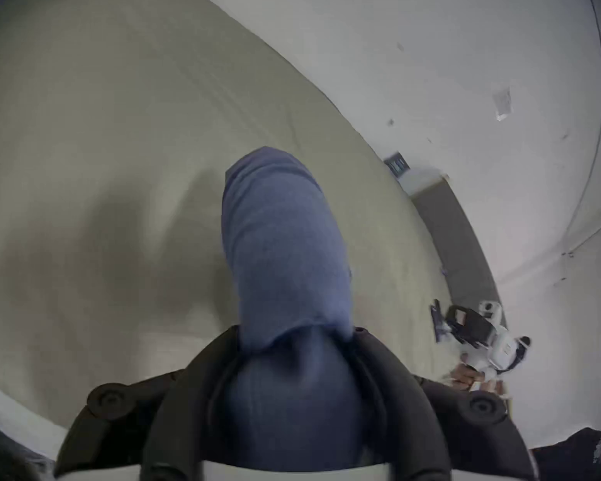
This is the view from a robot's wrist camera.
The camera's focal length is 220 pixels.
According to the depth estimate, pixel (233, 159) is 255 millimeters from the camera.
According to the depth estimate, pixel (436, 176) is 1361 millimeters from the camera.
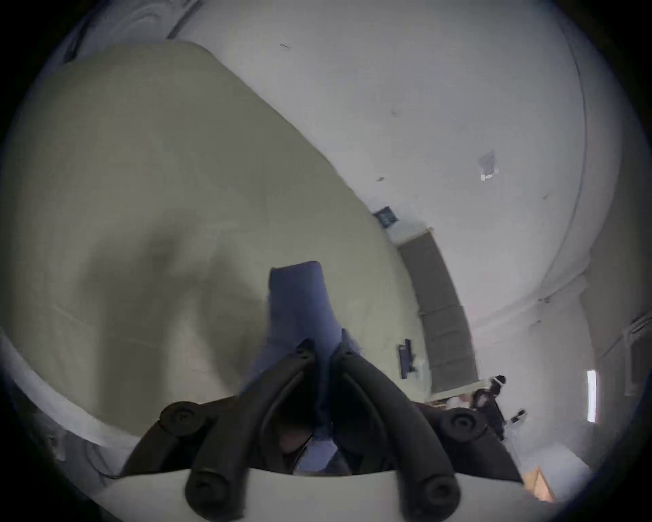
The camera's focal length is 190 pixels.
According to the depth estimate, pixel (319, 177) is 796 millimeters from the camera.
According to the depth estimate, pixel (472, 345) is 793 millimeters from the camera.
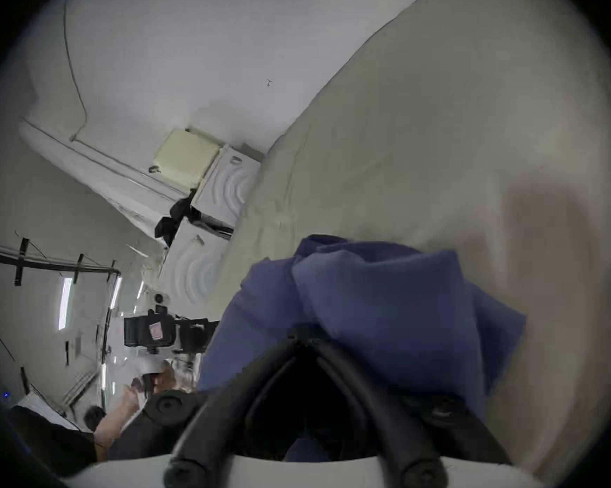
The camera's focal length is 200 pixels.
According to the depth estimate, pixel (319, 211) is 213 millimeters from the camera.
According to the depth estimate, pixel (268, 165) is 957 millimeters from the camera.
